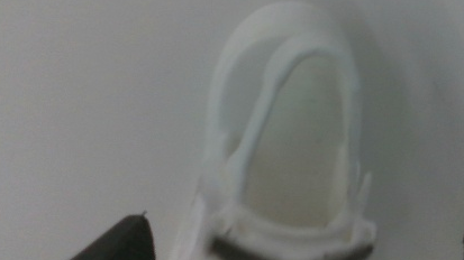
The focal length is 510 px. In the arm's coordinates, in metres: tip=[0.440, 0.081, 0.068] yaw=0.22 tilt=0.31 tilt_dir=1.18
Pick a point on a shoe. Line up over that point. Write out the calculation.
Shoe: pixel (284, 185)
Where the gripper would land: (281, 185)
Error right in the picture ≈ 0.001 m
Error up in the picture ≈ 0.000 m
Picture right, in the arm's axes = (cos(yaw), sin(yaw)) = (cos(0.22), sin(0.22)) = (0.976, 0.218)
Picture up, in the arm's axes = (-sin(yaw), cos(yaw)) = (-0.218, 0.976)
Move = error right × picture right + error up × picture up = 0.001 × (0.976, 0.218) + 0.000 × (-0.218, 0.976) = (0.001, 0.000) m
Target = tip + move = (0.440, 0.081) + (0.001, 0.000) = (0.441, 0.081) m
Distance to move = √(0.001² + 0.000²) = 0.001 m
Lined up before the move (within 0.02 m)? 0.001 < 0.02, so yes
